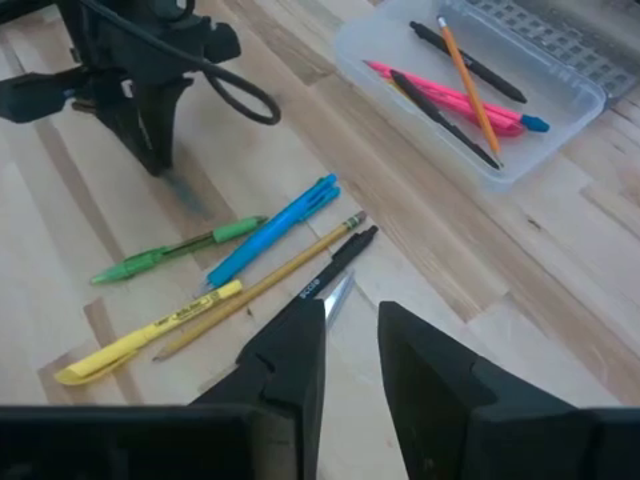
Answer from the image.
Operator: camera to the pink marker at [432, 88] distance pls
Robot: 40.2 cm
Operator: Along the approach vector, what's the offset from the TCP to the orange pencil at [470, 75]?
Robot: 32.7 cm
Operator: how much do i slide the jaws over and up or down so they're lined up on the pink marker at [432, 88]
Robot: Right by 10.4 cm / up by 4.8 cm
Operator: Right or left: which way to slide the gripper toward the orange pencil at [470, 75]?
Robot: Right
Operator: What is the up/down distance the TCP must travel in the tool frame to align with the orange pencil at [470, 75]?
Robot: Up by 6.0 cm
